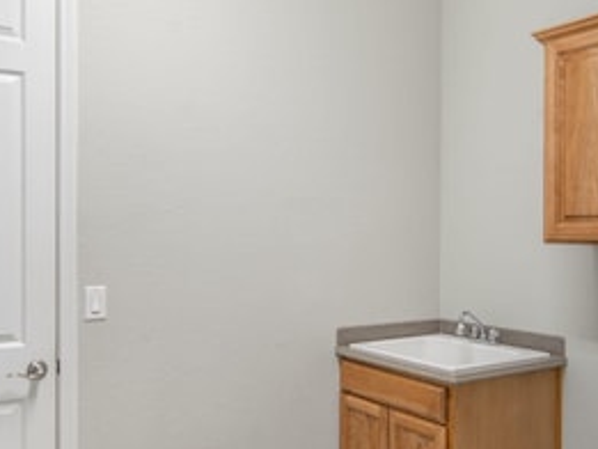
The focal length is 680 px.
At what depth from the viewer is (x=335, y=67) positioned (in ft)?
10.1

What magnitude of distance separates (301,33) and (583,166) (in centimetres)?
129

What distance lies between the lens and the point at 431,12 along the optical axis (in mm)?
3409

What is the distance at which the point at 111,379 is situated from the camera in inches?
98.4

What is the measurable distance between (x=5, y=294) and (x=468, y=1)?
2.44 meters

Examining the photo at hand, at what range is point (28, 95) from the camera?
2350mm

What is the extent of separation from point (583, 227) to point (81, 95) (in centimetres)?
187

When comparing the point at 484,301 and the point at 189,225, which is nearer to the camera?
the point at 189,225

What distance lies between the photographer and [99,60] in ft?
8.19

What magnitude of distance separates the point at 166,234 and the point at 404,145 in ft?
4.25

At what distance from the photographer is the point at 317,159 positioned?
9.93ft

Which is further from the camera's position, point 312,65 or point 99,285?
point 312,65

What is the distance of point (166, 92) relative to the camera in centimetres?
264

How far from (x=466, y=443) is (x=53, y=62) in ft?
6.65

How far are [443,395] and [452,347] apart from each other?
2.40 ft

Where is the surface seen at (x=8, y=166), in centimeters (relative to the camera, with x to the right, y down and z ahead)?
(-99, -20, 231)

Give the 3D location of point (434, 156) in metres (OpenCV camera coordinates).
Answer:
(0.67, -0.33, 3.41)

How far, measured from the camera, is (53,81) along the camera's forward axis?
2399 millimetres

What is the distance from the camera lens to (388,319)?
10.7 ft

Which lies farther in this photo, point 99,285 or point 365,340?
point 365,340

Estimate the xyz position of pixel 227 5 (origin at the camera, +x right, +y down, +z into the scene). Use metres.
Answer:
(-0.29, -0.88, 2.79)
